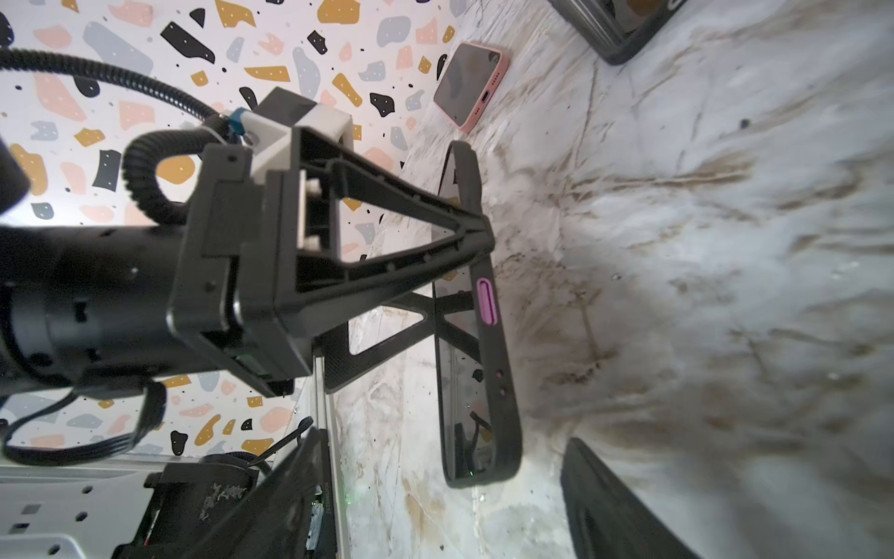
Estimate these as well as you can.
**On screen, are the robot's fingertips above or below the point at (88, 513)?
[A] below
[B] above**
B

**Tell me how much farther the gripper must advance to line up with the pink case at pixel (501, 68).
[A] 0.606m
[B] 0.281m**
B

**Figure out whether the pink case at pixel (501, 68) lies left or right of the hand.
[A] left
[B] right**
B

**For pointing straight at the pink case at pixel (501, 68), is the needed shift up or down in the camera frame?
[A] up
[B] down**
A

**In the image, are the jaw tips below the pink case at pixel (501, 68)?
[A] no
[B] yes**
B

